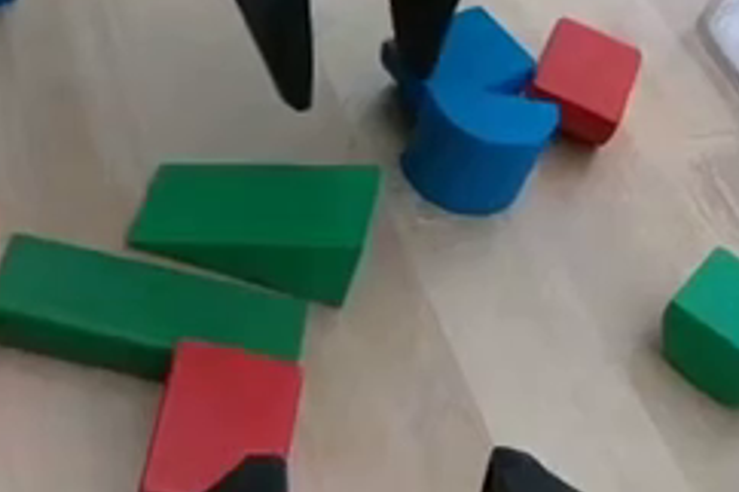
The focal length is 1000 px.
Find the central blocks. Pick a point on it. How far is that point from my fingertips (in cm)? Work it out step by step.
Where the fingertips would meet: at (399, 485), depth ≈ 10.9 cm
Central blocks: at (80, 297), depth ≈ 23.5 cm
Ahead = object depth − fingertip depth = 23.5 − 10.9 = 12.6 cm
Right of the fingertips ≈ -6.3 cm
Down from the fingertips ≈ -2.3 cm
Total distance = √(ahead² + right² + down²) = √(12.6² + (-6.3)² + (-2.3)²) = 14.3 cm
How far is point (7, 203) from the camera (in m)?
0.263
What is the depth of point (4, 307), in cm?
23.0
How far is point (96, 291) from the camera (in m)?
0.236
